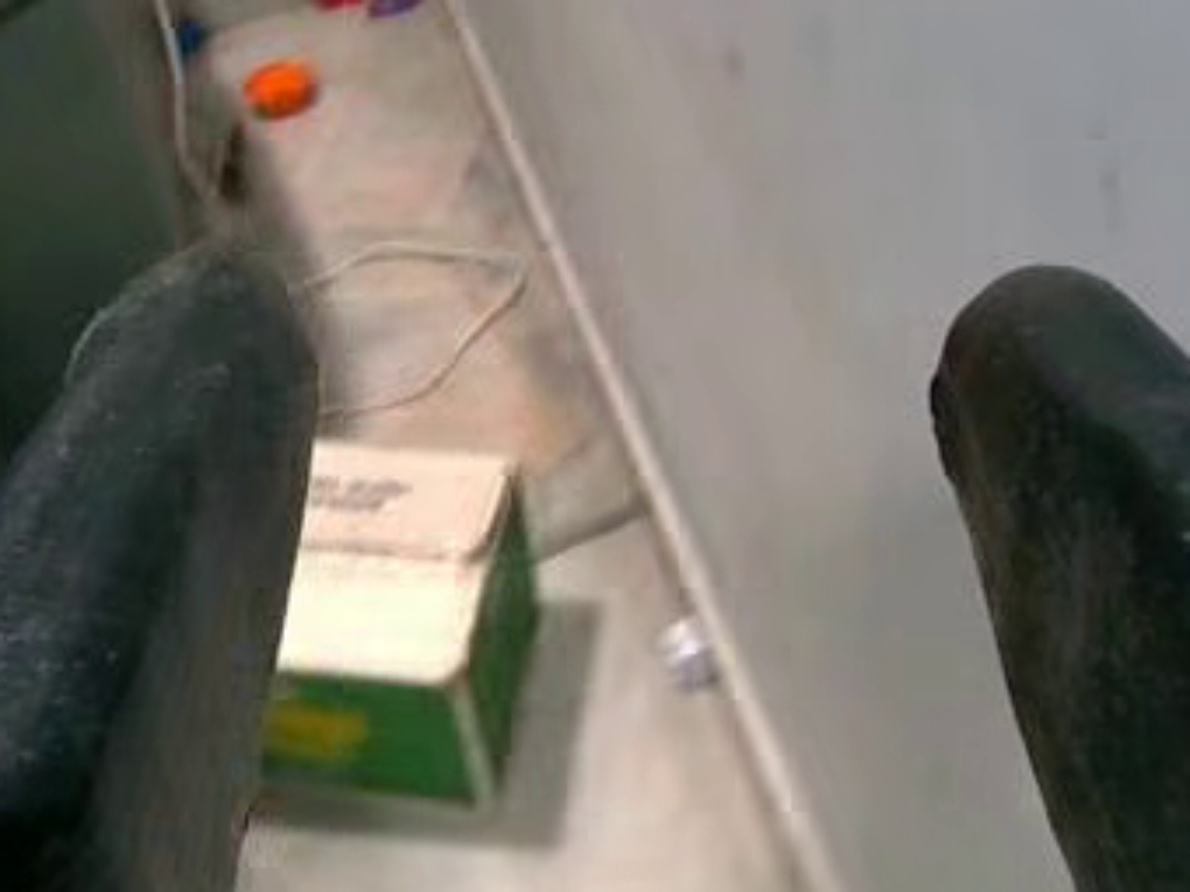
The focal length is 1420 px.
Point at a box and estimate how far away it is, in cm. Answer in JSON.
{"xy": [407, 638], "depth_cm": 88.0}
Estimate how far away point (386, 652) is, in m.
0.874
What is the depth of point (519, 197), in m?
1.288
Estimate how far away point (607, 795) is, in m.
0.938
